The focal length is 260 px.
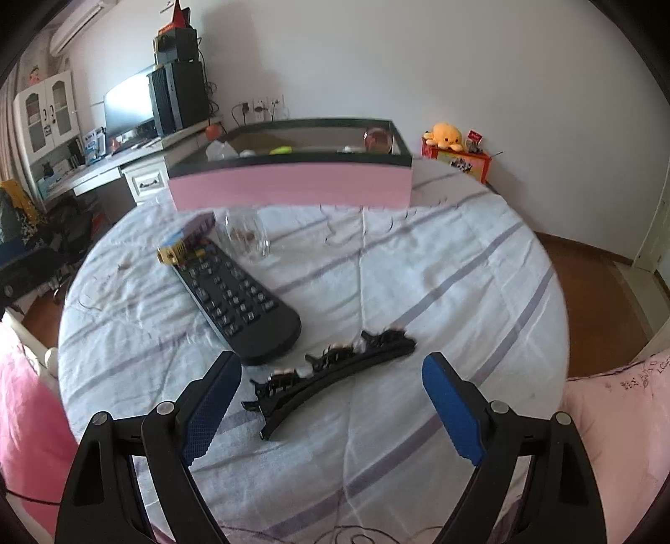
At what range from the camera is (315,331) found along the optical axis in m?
0.147

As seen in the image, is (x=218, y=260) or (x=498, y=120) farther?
(x=498, y=120)

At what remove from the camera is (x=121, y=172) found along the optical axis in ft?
2.687

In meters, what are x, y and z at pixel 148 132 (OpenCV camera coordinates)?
(-1.078, -0.917, 1.049)

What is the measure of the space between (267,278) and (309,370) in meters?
0.080

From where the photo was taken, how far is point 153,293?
0.566 ft

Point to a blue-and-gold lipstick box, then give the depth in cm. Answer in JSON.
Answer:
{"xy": [184, 245], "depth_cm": 18.7}

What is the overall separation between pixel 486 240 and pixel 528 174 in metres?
1.547

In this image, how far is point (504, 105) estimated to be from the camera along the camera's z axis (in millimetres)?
882

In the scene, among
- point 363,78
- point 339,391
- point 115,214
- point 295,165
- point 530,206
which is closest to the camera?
point 339,391

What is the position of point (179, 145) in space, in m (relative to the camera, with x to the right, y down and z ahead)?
(-0.657, -0.614, 0.862)

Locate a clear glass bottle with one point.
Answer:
(247, 236)

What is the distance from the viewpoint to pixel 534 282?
0.165 meters

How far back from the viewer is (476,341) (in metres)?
0.133

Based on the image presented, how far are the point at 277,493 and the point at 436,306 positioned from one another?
0.453ft

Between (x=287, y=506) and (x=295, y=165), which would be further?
(x=295, y=165)

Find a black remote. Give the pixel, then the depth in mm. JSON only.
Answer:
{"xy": [238, 301], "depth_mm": 148}

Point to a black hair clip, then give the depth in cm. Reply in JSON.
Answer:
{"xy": [330, 372], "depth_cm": 11.8}

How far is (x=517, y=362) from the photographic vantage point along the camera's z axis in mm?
120

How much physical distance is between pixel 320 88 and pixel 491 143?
96.5 centimetres

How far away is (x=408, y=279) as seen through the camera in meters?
0.173
